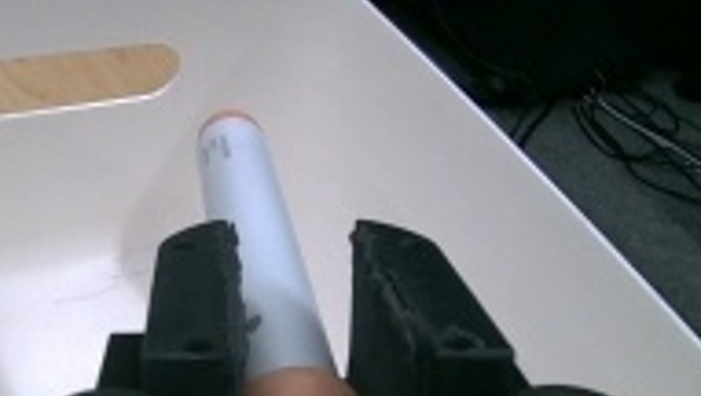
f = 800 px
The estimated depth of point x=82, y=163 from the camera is 12in.
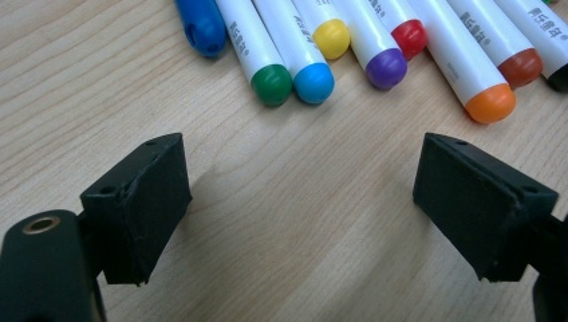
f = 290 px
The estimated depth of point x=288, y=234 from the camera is 4in.
